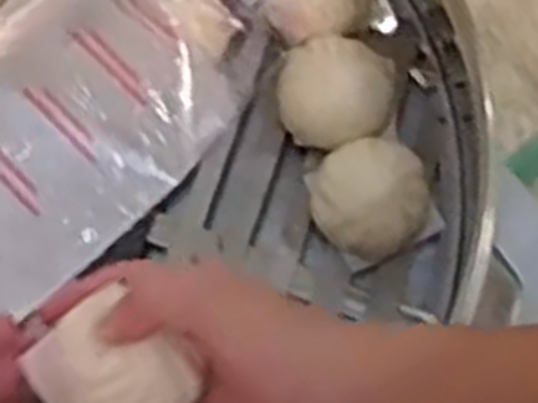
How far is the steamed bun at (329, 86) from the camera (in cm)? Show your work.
Edge pixels: (275, 93), (397, 93)
True size ≈ 7.2 cm
Size in pixels = 397 - 275 = 122 px
Focal length ≈ 1190 px
Depth = focal length * true size / size in pixels = 1190 * 7.2 / 122 = 70.2 cm
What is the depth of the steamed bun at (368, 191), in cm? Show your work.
Edge pixels: (309, 199), (431, 199)
True size ≈ 6.9 cm
Size in pixels = 431 - 309 = 122 px
Depth = focal length * true size / size in pixels = 1190 * 6.9 / 122 = 67.3 cm
